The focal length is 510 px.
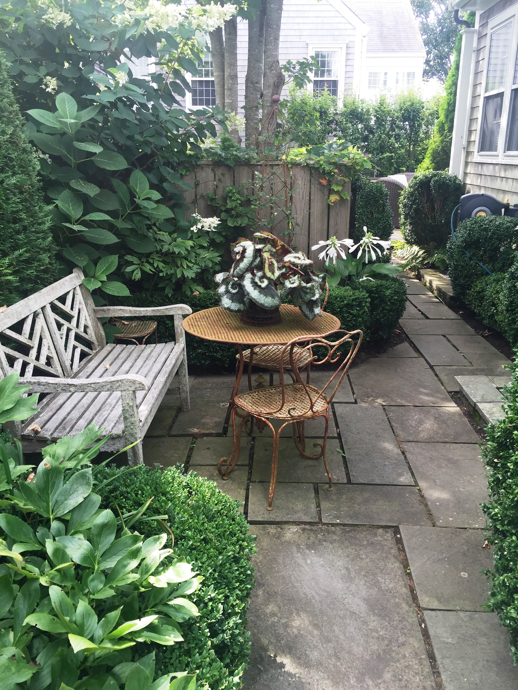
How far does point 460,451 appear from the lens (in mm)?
3055

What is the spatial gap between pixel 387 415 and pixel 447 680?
1975 millimetres

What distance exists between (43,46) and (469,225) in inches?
167

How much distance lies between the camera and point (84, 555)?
1.18 m

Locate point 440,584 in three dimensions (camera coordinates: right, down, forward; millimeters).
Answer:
(727, 963, 2041)

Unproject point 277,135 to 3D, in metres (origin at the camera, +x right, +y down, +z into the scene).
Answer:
(0.18, -2.11, 5.11)

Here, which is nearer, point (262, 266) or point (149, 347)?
point (262, 266)

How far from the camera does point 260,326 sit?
9.50 feet

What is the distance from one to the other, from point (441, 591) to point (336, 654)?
53 centimetres

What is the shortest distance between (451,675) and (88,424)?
1.74 m

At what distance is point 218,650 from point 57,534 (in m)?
0.62

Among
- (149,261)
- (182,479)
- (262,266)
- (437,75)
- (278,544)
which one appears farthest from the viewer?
(437,75)

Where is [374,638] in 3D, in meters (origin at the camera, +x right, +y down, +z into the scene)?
(0.41, 1.05, 1.81)

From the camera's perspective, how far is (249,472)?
2.85 m

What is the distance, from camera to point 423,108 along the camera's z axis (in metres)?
13.6

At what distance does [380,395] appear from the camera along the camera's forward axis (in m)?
3.83

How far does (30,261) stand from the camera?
110 inches

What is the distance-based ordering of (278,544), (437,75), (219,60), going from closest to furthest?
(278,544) → (219,60) → (437,75)

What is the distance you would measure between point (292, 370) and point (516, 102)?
529 cm

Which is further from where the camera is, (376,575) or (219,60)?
(219,60)

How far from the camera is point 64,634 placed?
109 centimetres

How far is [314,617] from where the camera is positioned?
6.23 feet

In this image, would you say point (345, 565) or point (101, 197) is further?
point (101, 197)
